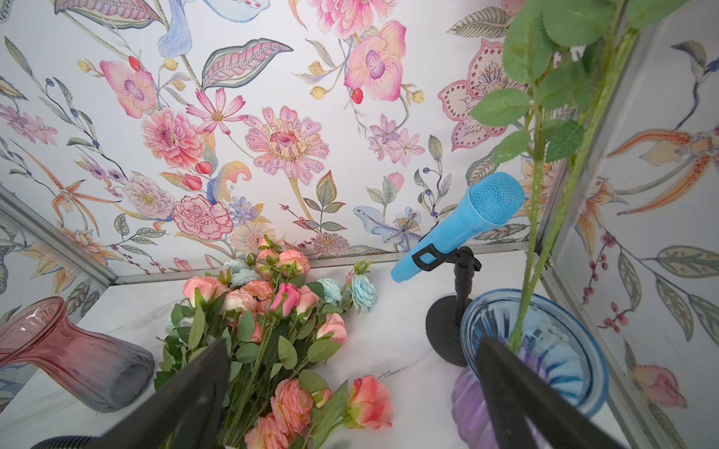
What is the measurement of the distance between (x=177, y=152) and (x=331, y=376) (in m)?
0.481

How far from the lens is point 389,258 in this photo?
0.600 m

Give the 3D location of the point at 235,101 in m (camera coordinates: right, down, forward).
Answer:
(-0.191, -0.175, 0.415)

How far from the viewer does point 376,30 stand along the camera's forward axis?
34.3 cm

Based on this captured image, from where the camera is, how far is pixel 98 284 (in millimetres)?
765

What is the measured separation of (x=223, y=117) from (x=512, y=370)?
1.611ft

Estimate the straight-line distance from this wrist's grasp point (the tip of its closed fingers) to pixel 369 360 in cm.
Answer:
38.8

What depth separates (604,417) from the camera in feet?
1.088

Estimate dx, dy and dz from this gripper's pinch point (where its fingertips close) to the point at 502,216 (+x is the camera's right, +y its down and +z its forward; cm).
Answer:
(14.6, -4.9, 14.9)

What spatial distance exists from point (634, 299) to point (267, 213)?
635 mm

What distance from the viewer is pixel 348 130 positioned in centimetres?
43.1

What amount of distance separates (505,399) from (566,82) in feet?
0.692

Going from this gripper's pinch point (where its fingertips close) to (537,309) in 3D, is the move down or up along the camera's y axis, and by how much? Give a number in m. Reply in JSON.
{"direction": "down", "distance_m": 0.030}

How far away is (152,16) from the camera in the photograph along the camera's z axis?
0.354 metres

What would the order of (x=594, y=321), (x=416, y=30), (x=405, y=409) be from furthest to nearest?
(x=594, y=321)
(x=405, y=409)
(x=416, y=30)

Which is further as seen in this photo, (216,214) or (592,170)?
(216,214)

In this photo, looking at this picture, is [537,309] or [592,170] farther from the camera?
[592,170]

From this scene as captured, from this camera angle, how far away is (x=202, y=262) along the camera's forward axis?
0.699 meters

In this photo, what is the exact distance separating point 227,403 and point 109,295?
1.965 feet

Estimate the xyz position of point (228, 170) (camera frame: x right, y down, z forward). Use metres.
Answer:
(-0.244, -0.083, 0.499)

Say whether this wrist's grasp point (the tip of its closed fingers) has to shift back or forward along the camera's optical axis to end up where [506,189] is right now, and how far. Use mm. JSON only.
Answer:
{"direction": "forward", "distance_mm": 143}

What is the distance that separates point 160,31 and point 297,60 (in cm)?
20.1

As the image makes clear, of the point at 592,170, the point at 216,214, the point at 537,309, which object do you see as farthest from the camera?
the point at 216,214

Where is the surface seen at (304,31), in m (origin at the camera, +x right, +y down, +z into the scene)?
(-0.065, -0.238, 0.349)

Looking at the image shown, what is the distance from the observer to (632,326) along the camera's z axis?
36.5cm

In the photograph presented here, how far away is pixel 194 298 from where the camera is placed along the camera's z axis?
17.80 inches

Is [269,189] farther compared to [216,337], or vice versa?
[269,189]
